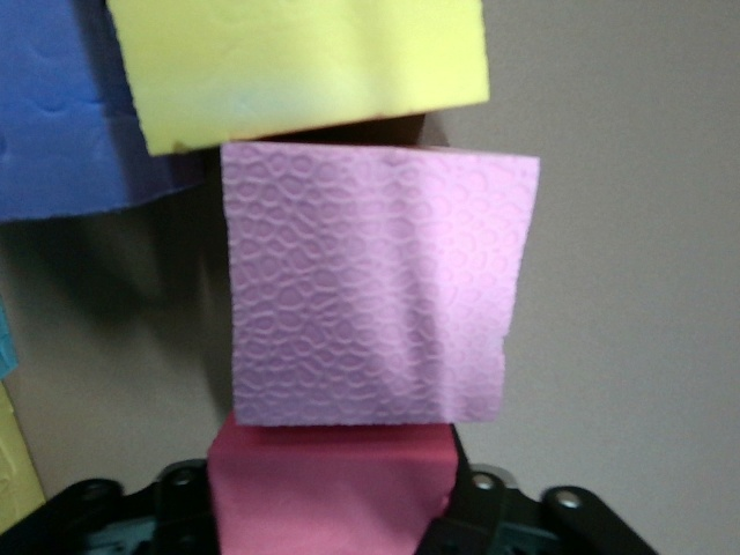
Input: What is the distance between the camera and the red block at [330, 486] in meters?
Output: 0.111
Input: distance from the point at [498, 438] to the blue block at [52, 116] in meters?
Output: 0.176
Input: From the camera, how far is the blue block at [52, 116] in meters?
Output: 0.079
